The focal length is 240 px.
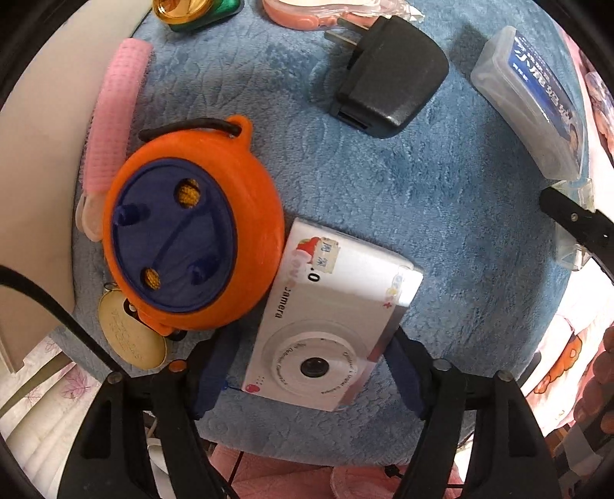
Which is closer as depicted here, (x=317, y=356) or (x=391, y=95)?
(x=391, y=95)

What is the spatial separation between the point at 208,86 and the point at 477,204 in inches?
6.52

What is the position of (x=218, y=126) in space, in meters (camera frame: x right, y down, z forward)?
(-0.031, -0.046, 0.069)

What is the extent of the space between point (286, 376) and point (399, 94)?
0.471ft

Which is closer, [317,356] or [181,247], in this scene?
[181,247]

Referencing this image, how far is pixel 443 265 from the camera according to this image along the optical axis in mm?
119

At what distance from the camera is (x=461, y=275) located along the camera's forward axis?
121 millimetres

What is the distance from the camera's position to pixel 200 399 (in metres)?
0.062

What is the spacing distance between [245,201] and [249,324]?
7.6 centimetres

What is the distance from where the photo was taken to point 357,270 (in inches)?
3.78

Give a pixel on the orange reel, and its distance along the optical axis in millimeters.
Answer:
(196, 238), 75 millimeters

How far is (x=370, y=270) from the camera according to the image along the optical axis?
96 mm

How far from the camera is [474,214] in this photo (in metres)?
0.112

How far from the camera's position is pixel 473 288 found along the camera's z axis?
0.404 ft

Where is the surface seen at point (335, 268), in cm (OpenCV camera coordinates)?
(1.2, 0.5, 9.6)

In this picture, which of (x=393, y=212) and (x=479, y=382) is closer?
(x=479, y=382)

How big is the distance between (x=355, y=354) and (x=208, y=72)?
16.8 cm

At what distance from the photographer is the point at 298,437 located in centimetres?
15.7

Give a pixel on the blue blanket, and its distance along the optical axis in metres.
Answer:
[441, 192], 0.109 metres
